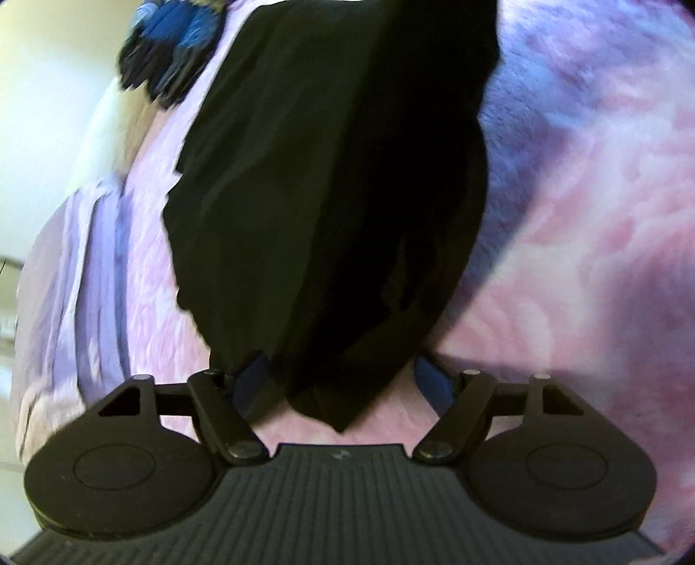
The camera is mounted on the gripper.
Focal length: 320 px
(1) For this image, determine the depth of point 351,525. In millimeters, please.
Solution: It's roughly 44mm from the lens.
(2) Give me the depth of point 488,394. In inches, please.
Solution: Looks like 3.2in.
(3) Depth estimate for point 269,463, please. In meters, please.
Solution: Approximately 0.058m.
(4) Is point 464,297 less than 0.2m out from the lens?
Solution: yes
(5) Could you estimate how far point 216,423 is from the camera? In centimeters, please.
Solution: Maybe 7.0cm.
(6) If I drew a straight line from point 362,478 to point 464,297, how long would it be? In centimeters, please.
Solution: Around 9.1cm.
